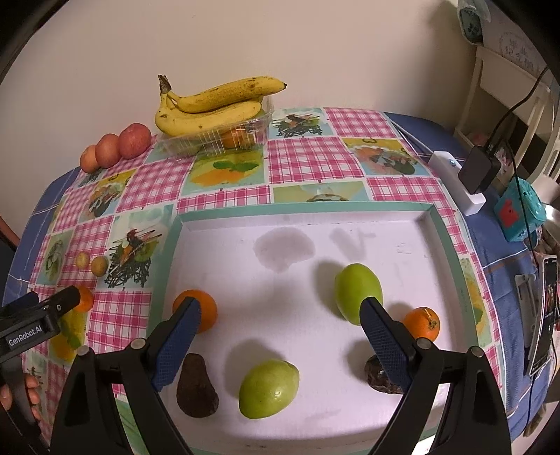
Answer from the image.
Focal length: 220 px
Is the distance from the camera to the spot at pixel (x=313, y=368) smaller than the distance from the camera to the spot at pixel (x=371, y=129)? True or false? True.
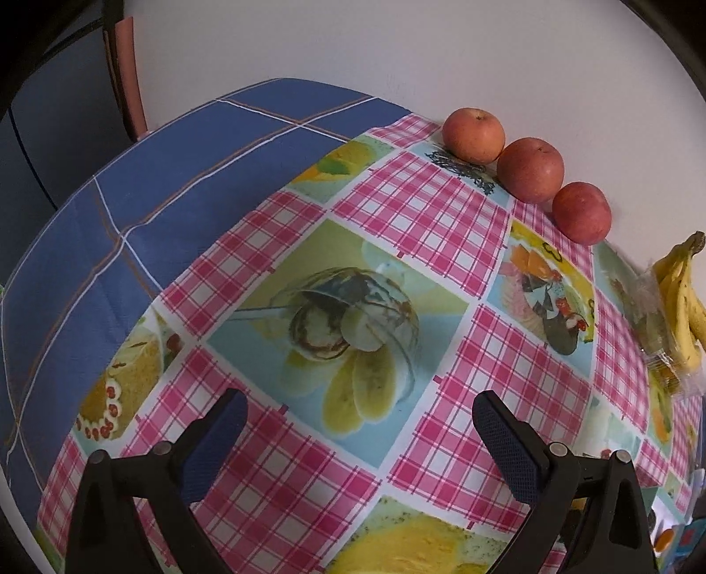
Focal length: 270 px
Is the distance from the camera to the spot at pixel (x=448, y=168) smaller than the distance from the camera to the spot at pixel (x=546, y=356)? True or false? False.
